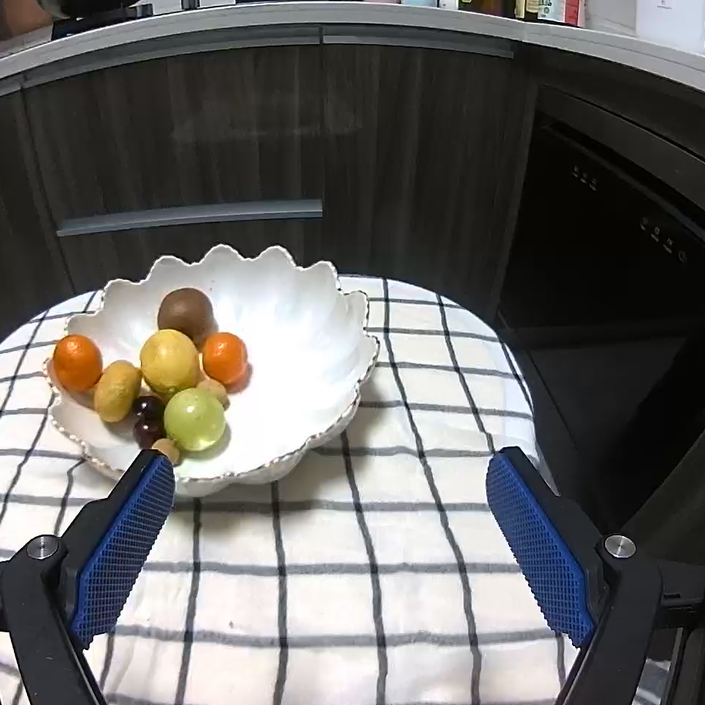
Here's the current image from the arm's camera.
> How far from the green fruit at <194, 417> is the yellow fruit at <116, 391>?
~6.6 cm.
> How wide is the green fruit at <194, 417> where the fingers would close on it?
~4.7 cm.
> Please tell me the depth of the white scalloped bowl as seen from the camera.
~44.3 cm.
